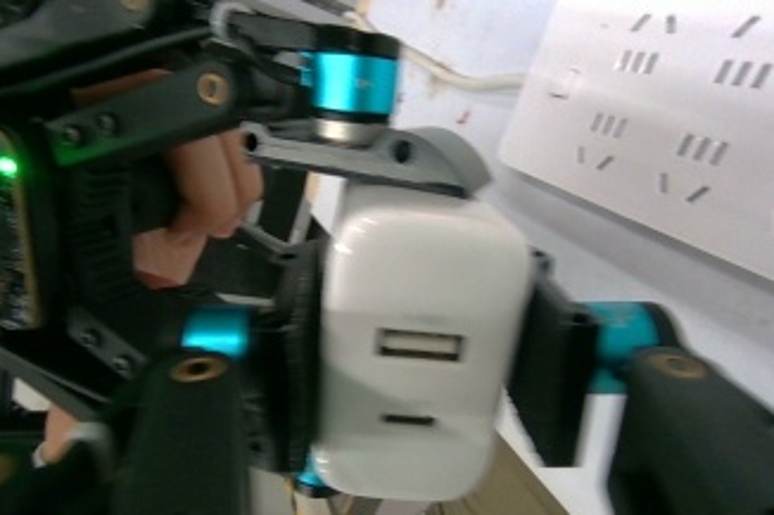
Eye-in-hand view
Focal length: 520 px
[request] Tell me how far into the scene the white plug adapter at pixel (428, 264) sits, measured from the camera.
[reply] ~59 millimetres.
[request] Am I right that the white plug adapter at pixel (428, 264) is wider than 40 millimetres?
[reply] Nope.
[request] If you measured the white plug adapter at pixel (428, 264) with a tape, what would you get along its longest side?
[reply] ~40 millimetres.
